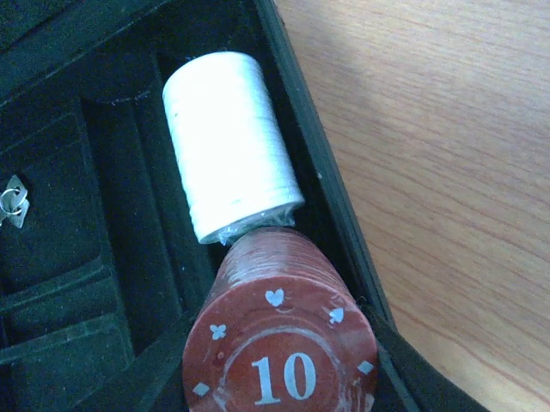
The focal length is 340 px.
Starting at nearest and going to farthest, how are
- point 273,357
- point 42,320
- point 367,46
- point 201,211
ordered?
point 273,357
point 201,211
point 367,46
point 42,320

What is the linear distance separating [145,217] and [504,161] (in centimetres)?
13.9

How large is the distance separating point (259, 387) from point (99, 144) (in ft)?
0.43

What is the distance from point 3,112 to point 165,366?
0.16 m

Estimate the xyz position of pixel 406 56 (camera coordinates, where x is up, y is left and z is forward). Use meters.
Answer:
(0.058, -0.050, 0.129)

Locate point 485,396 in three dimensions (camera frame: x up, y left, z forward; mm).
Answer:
(-64, -69, 110)

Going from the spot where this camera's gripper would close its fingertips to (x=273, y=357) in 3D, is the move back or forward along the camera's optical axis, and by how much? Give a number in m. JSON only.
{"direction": "back", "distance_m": 0.027}

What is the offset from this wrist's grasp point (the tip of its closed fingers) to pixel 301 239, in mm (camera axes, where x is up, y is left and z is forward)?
(24, -7, 6)

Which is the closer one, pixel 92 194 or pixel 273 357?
pixel 273 357

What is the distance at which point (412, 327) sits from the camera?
120 mm

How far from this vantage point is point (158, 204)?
14.4 centimetres

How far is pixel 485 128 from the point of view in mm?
118

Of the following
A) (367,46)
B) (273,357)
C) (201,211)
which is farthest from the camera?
(367,46)

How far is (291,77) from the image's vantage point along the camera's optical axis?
10.8 centimetres

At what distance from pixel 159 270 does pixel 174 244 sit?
0.01 meters

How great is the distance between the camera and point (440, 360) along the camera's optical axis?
0.12 metres

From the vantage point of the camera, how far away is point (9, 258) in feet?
0.59

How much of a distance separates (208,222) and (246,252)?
0.070 feet

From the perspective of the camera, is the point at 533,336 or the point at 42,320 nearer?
the point at 533,336

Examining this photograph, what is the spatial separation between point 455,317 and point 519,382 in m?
0.03

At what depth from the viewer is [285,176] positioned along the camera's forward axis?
104 millimetres

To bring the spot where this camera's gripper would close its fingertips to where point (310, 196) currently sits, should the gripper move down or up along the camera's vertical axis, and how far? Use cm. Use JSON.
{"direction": "up", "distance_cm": 3.7}

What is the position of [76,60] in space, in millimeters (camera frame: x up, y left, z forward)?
(62, 84, 141)

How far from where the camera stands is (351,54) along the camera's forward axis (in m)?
0.14

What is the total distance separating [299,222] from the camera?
4.68 inches

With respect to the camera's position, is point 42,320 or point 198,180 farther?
point 42,320

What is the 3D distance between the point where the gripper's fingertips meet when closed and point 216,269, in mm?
39
